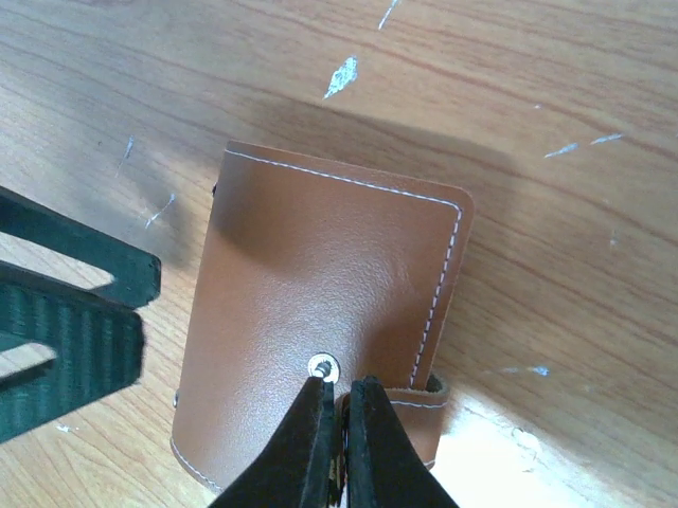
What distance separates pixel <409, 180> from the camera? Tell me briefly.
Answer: Pixel <409, 180> appears at a camera distance of 0.094 m.
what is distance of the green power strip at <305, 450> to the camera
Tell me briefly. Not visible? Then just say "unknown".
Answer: unknown
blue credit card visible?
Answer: No.
